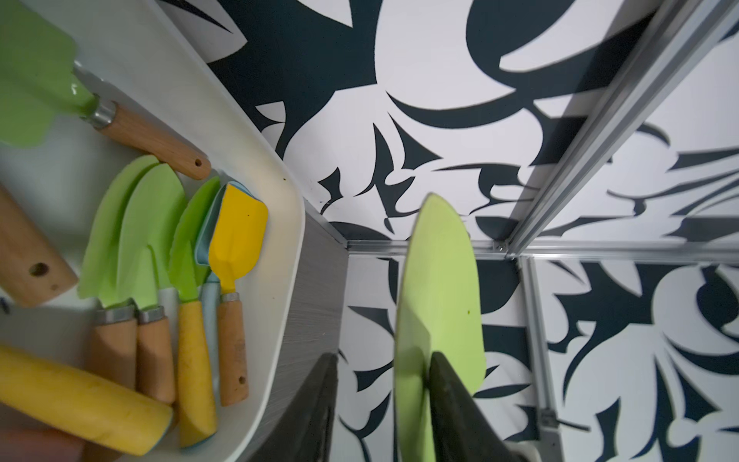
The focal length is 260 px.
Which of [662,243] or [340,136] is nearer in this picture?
[340,136]

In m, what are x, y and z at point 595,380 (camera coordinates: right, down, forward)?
(0.449, 0.305, 0.531)

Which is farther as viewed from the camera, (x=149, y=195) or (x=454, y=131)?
(x=454, y=131)

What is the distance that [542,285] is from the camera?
2.004ft

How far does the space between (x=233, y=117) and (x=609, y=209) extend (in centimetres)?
58.1

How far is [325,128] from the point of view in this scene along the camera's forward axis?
0.344 meters

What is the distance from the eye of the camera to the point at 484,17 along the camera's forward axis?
0.211 metres

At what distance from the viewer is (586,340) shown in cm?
55.7

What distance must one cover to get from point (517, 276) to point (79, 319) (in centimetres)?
71.5

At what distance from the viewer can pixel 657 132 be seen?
0.289m

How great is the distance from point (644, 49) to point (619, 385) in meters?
0.606

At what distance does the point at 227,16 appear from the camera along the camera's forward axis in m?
0.222

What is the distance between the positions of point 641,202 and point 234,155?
60.1 centimetres

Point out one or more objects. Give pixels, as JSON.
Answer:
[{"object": "blade", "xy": [439, 279]}]

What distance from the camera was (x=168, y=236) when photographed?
0.201 metres

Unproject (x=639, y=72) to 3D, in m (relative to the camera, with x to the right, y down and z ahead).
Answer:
(0.214, -0.114, 0.210)

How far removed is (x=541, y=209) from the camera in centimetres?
41.8

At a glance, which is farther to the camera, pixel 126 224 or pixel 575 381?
pixel 575 381
